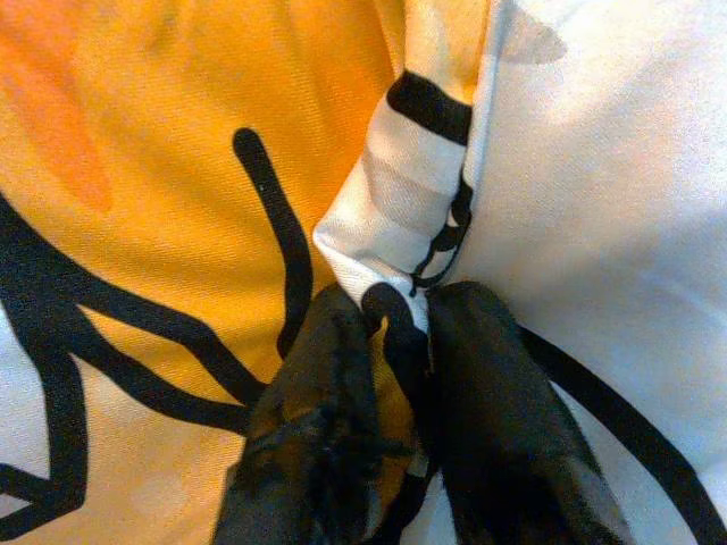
Query: What's farther from the viewpoint: the spot at pixel x=178, y=444 or the spot at pixel x=324, y=131?
Result: the spot at pixel x=178, y=444
Query: Depth reading at the spot at pixel x=508, y=253? A rough figure will do.
Result: 9 centimeters
Query: Give me the depth of the spot at pixel x=700, y=262. A rough figure will do.
Result: 8 centimeters
Query: Depth of the spot at pixel x=135, y=31 from the viewer? A rough figure will do.
Result: 7 centimeters
Query: Measure the straight-line distance from the spot at pixel x=700, y=262 to the spot at pixel x=508, y=253. A rough figure will do.
Result: 3 centimeters
